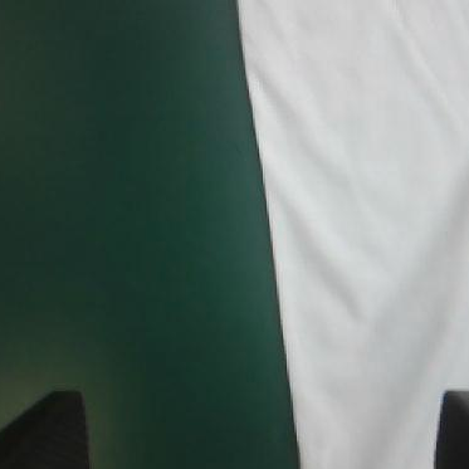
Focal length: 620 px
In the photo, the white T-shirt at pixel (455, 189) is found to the right of the gripper.
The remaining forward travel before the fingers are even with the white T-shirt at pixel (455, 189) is 20 cm.
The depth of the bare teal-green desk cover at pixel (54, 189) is 32 cm.
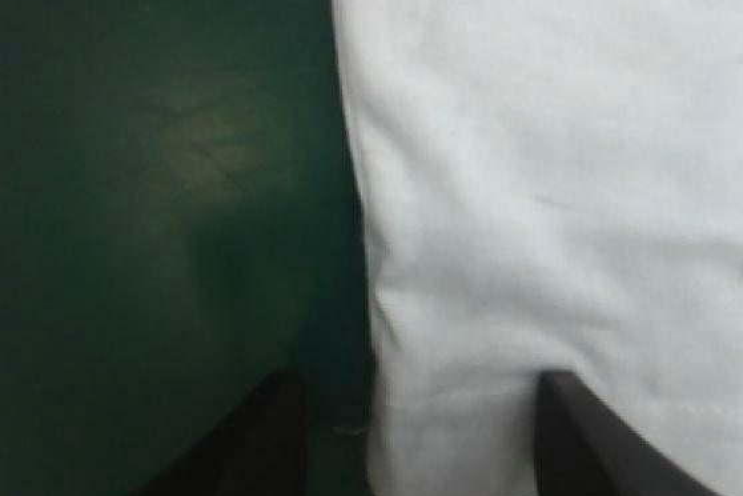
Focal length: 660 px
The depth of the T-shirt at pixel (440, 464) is 12 cm.
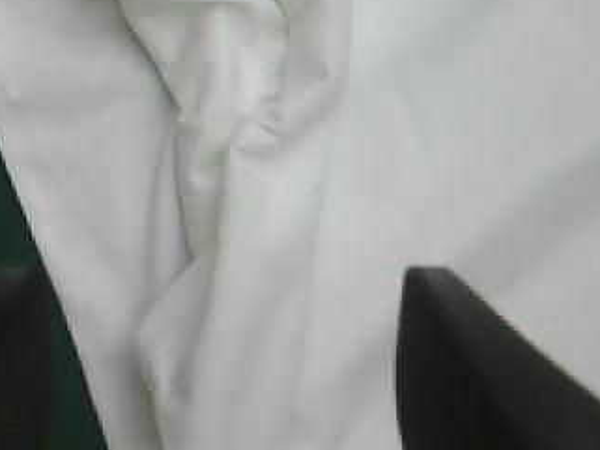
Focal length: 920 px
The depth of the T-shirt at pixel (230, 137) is 30 cm.
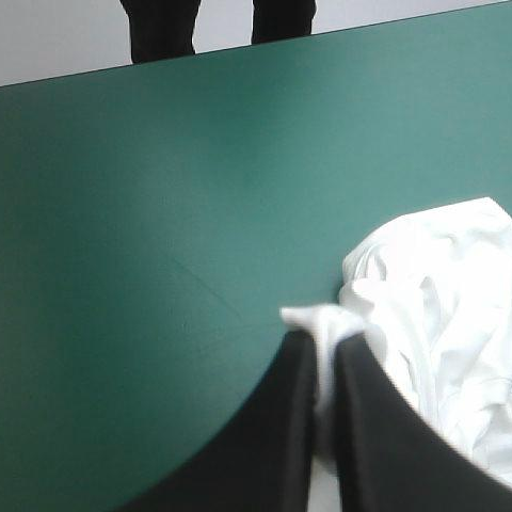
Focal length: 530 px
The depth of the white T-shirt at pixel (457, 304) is 43 cm.
